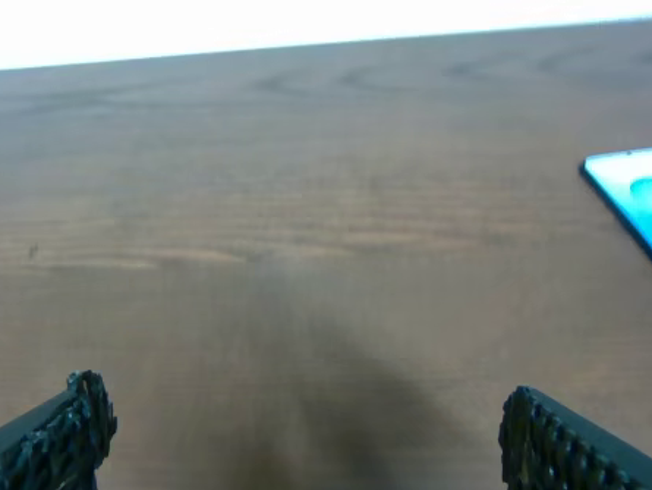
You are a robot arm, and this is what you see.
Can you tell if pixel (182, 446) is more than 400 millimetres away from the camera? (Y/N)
N
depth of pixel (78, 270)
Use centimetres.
31.9
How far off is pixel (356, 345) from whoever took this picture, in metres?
0.269
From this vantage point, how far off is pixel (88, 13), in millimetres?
527
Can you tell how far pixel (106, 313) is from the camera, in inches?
11.5
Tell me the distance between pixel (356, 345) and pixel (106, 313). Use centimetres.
15.7
